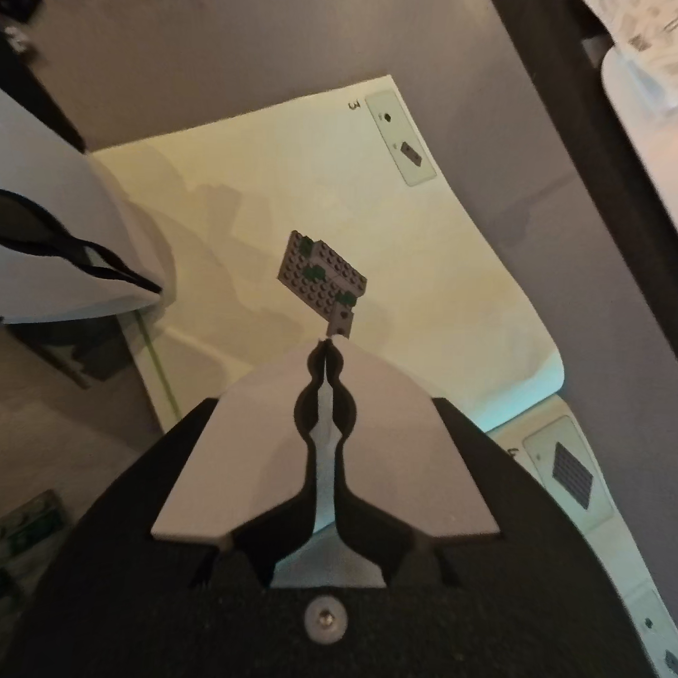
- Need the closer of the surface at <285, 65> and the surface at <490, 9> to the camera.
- Of the surface at <285, 65> and the surface at <490, 9>, the camera is closer to the surface at <285, 65>.
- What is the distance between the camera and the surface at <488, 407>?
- The estimated depth of the surface at <488, 407> from the camera is 17.9 centimeters.
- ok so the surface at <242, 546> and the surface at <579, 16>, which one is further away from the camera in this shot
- Seen from the camera, of the surface at <242, 546> and the surface at <579, 16> the further one is the surface at <579, 16>.
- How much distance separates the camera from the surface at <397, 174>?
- The camera sees the surface at <397, 174> at a depth of 19.9 centimeters.
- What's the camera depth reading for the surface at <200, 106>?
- The depth of the surface at <200, 106> is 18.5 centimeters.
